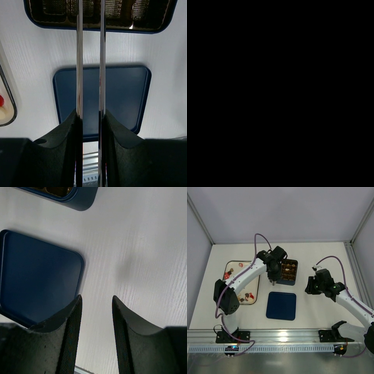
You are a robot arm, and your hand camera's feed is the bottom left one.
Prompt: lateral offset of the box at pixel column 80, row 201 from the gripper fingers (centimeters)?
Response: left: 2.3

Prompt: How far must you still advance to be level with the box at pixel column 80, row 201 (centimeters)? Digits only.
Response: 12.8

